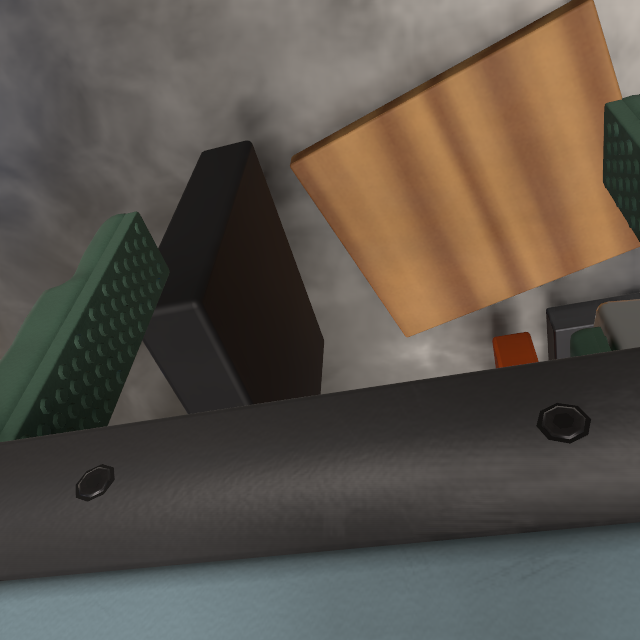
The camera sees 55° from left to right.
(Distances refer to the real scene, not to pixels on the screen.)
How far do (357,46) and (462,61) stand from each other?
5.8cm

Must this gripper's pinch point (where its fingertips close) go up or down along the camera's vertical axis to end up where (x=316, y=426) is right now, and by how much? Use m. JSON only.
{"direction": "down", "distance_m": 0.042}

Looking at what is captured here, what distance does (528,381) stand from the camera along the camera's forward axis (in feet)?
0.206

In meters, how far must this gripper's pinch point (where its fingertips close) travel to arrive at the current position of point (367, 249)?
0.254

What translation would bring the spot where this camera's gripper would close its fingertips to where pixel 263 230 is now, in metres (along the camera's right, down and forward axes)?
(-0.037, -0.013, 0.144)

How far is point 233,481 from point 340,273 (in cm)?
37.4

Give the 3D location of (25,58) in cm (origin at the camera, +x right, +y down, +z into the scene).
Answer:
(-16.8, -14.9, 34.7)

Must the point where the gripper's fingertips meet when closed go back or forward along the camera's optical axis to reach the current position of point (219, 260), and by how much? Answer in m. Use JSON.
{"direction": "forward", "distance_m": 0.080}

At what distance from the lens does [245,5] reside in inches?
12.72

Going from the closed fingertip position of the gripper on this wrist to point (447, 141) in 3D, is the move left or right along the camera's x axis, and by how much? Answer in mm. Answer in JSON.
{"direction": "right", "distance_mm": 63}

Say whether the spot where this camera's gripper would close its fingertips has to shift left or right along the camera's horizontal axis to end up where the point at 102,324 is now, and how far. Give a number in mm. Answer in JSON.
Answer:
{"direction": "left", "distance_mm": 56}

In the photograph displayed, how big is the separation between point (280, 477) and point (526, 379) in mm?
27

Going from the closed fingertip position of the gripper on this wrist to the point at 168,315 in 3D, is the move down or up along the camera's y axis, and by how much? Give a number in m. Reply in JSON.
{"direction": "down", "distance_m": 0.029}

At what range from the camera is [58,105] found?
1.195 feet

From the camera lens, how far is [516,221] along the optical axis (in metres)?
0.383

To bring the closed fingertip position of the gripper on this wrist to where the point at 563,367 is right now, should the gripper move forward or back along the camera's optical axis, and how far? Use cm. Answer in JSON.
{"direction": "back", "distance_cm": 8.6}

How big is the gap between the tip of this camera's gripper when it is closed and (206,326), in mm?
85

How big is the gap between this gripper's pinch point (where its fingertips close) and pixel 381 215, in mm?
240

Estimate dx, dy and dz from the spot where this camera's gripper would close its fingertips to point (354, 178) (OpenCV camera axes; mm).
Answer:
(11, -55, 220)

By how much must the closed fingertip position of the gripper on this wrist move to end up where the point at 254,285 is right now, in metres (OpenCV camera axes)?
(-0.039, 0.015, 0.116)
